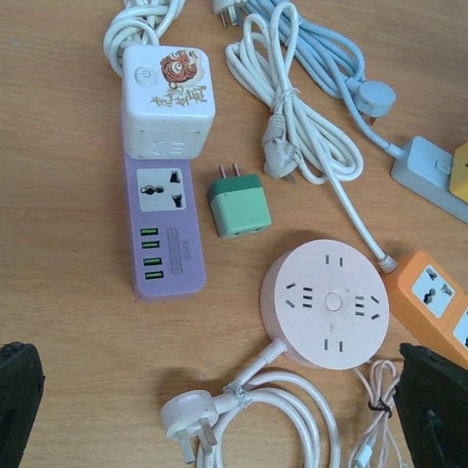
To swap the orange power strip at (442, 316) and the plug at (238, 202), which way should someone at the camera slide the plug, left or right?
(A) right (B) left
A
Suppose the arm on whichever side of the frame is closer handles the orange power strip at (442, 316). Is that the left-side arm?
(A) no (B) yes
A
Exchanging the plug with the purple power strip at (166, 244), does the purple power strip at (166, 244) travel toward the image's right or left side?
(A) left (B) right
B
